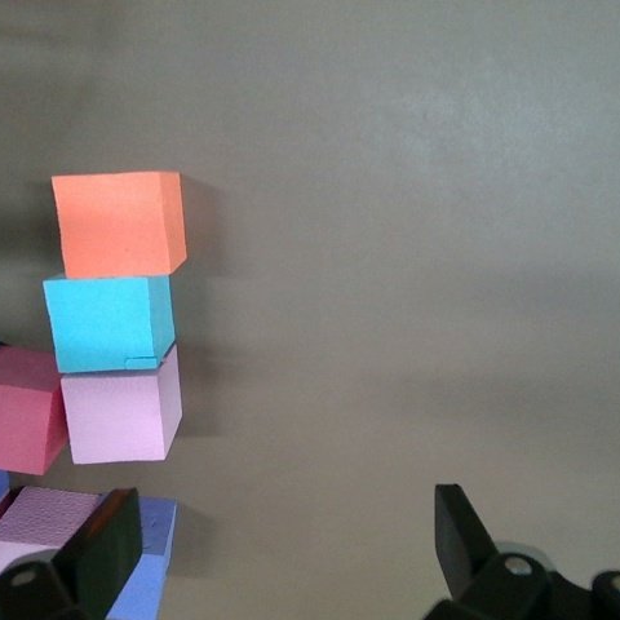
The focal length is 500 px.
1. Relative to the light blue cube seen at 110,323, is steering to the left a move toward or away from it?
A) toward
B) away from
A
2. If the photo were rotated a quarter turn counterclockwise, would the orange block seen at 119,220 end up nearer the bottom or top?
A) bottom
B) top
A
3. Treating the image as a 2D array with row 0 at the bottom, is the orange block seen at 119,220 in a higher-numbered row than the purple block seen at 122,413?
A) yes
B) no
A
